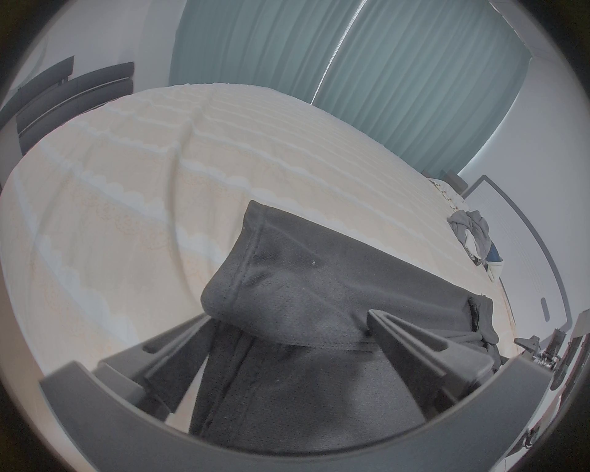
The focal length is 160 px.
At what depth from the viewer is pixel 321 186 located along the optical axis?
206 mm

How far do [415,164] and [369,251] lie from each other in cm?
181.5

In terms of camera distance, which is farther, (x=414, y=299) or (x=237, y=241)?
(x=414, y=299)

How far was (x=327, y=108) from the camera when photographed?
1156 millimetres

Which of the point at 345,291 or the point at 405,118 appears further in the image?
the point at 405,118

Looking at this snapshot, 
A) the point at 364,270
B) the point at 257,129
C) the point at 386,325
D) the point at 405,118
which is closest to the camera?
the point at 386,325

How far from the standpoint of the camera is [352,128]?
0.866m

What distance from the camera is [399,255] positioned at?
0.185 metres

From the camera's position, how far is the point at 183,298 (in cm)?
7.5

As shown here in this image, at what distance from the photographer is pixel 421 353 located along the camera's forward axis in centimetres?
4.4

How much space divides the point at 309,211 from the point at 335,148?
28.3 centimetres

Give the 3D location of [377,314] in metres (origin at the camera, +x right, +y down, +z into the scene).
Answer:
(0.052, 0.048, 0.086)

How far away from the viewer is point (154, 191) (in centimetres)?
10.0

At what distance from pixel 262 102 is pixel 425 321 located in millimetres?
671

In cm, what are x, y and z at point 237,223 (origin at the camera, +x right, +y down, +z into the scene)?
(-4.3, -1.0, 11.9)

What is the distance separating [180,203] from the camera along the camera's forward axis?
0.352 feet

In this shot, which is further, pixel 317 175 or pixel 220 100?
pixel 220 100

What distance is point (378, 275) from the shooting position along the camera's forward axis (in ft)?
0.455

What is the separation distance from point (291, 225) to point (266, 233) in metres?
0.026

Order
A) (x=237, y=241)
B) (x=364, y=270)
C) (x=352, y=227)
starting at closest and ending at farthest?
1. (x=237, y=241)
2. (x=364, y=270)
3. (x=352, y=227)

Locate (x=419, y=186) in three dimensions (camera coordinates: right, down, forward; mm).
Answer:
(594, -237, 616)

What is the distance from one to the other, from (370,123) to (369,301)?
5.294ft

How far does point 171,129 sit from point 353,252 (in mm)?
273
